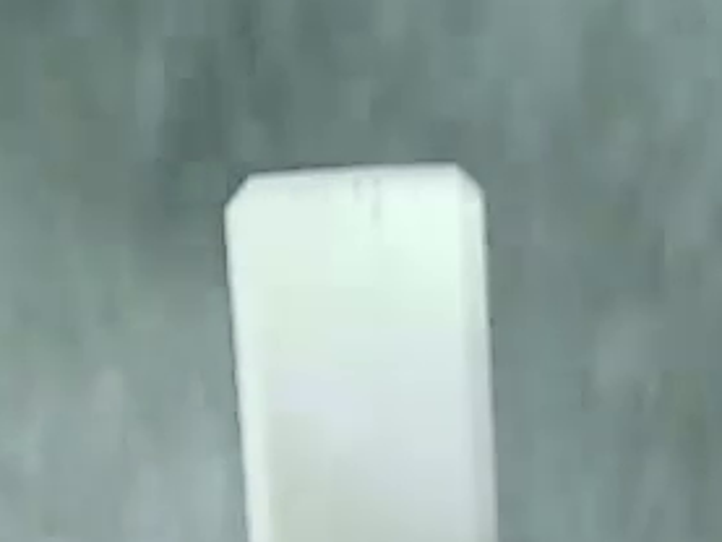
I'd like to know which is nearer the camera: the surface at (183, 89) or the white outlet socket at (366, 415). The white outlet socket at (366, 415).
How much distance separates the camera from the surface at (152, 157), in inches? 7.2 in.
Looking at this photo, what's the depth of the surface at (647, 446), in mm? 176 mm.
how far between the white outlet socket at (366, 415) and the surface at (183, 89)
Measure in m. 0.088 m.
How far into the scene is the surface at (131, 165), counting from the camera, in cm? 18.3 cm.
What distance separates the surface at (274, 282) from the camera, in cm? 10.4 cm.
